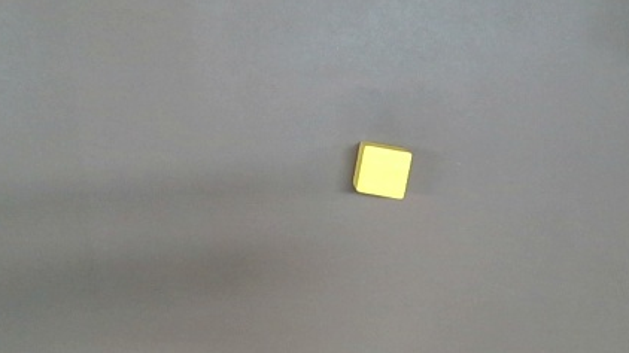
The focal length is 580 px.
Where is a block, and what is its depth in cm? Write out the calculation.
Pixel: (383, 170)
Opposite edges: (353, 166), (409, 175)
Apparent size = √((409 − 353)² + (175 − 166)²) = 57 px
Real size ≈ 5.9 cm
Depth = focal length × real size / apparent size = 580 × 5.9 / 57 = 60.0 cm
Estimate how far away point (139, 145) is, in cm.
63.4
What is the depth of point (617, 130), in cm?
64.1
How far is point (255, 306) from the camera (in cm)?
66.3
